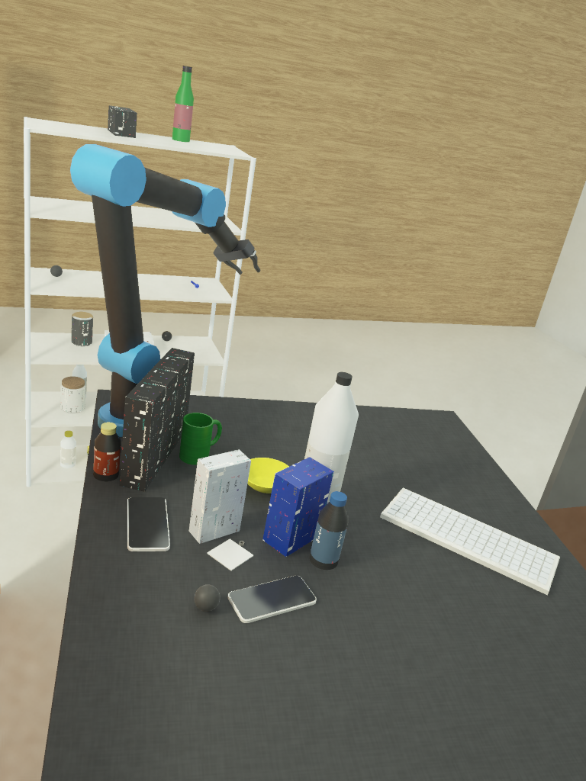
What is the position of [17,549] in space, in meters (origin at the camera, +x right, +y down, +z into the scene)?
(-0.895, 0.516, 2.157)

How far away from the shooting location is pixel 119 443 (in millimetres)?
1362

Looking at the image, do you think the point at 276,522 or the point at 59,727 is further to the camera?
the point at 276,522

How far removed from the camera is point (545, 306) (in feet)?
17.33

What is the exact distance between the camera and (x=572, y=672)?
3.675ft

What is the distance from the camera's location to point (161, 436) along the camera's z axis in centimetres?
139.9

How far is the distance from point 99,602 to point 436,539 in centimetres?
67.7

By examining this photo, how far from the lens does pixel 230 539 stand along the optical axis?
4.187ft

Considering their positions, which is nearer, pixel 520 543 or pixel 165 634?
pixel 165 634

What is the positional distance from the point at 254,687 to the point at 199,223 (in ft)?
3.63

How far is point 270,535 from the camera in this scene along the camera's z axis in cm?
127.4

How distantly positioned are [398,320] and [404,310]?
0.09 meters

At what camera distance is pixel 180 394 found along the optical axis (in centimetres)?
148.2

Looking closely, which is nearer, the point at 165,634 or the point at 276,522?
the point at 165,634

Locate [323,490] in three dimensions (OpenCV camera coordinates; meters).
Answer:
(0.059, 0.191, 1.266)

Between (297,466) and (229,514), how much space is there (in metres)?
0.16

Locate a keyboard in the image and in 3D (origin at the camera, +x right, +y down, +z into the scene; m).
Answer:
[473,540], at (0.376, 0.312, 1.384)

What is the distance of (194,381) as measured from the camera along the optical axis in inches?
136.53

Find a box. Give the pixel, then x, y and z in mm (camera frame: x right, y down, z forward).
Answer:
[297,505], at (8, 209, 1209)
